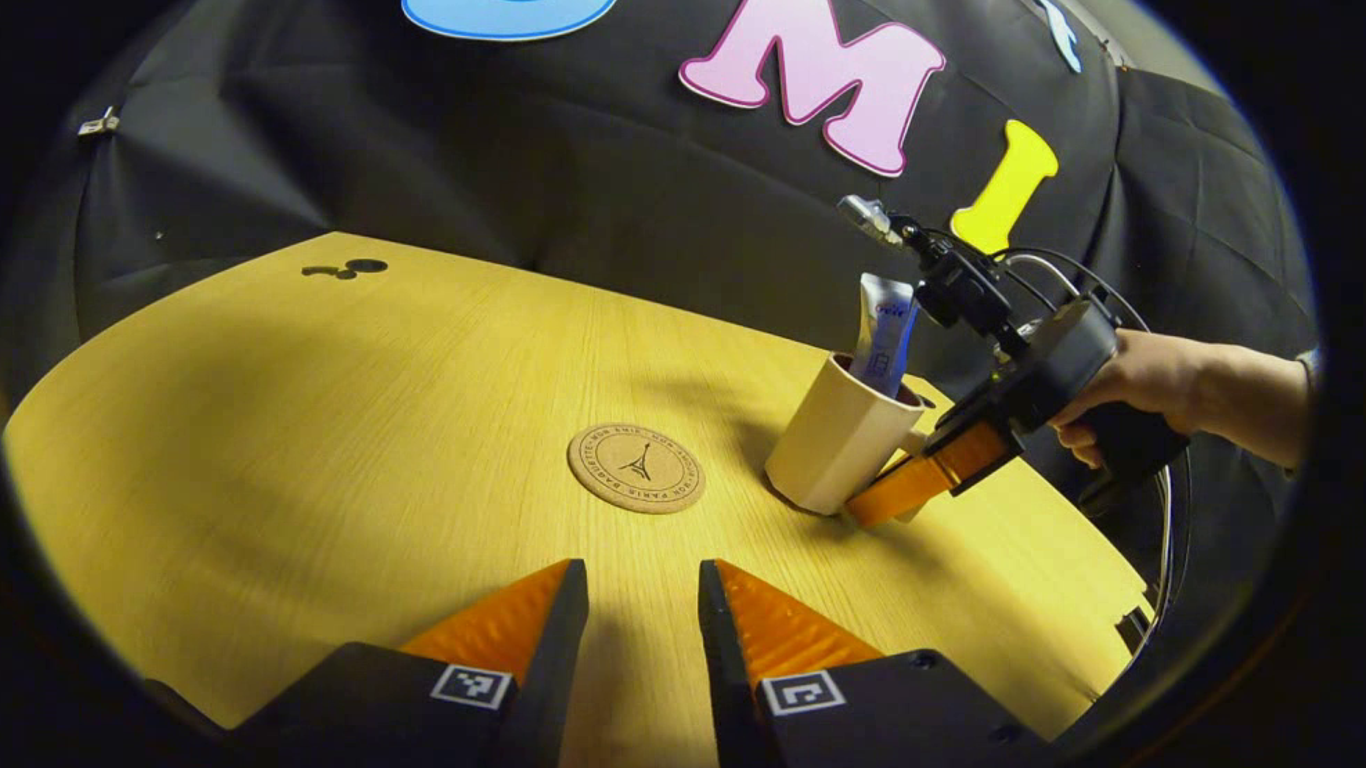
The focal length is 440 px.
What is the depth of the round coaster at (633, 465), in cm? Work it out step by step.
True size ≈ 8.7 cm
Edge pixels: (572, 443), (699, 494)
Size in pixels = √((699 - 572)² + (494 - 443)²) = 137 px
Depth = focal length × true size / size in pixels = 440 × 8.7 / 137 = 27.9 cm
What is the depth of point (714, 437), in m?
0.339
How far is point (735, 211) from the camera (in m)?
0.557
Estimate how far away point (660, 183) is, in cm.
52.4
